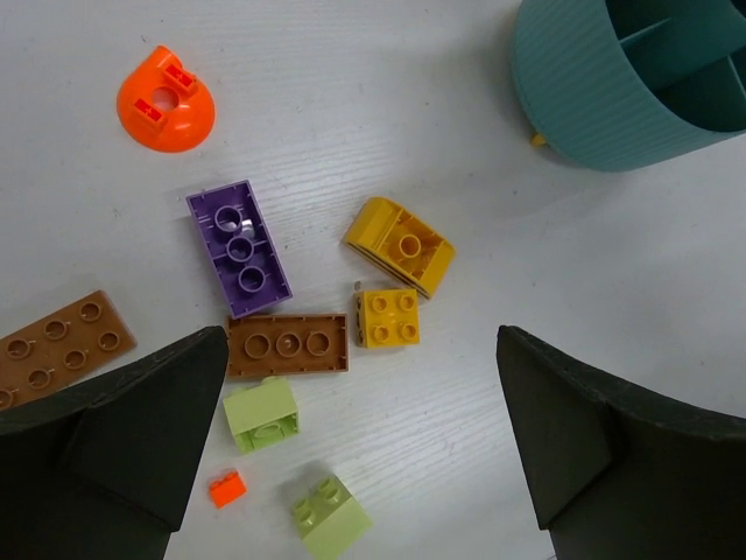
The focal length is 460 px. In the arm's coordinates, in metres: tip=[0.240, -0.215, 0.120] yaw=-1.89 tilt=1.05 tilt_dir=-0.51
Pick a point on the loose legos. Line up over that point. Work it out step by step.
Loose legos: pixel (287, 347)
Where the gripper would land: (305, 340)
Offset right in the picture: about -0.009 m
Offset up in the picture: about -0.003 m
Picture right, in the arm's axes = (cos(yaw), sin(yaw)) = (cos(-1.89), sin(-1.89)) = (-0.314, -0.949)
Picture up, in the arm's axes = (-sin(yaw), cos(yaw)) = (0.949, -0.314)
Move = offset right * picture right + offset up * picture up = -0.009 * (-0.314, -0.949) + (-0.003) * (0.949, -0.314) = (0.000, 0.009) m
Goal = tip + move = (0.240, -0.215) + (0.000, 0.009) = (0.240, -0.206) m
Length of the move = sqrt(0.000^2 + 0.009^2) = 0.009 m
Lined up already (within 0.02 m)? 0.009 < 0.02, so yes
